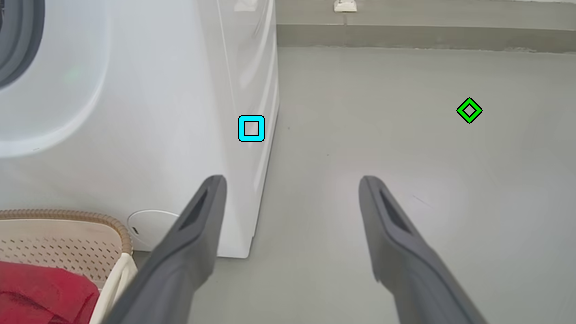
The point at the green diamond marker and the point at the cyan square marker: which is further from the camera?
point at the green diamond marker
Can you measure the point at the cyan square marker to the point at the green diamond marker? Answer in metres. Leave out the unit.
0.609
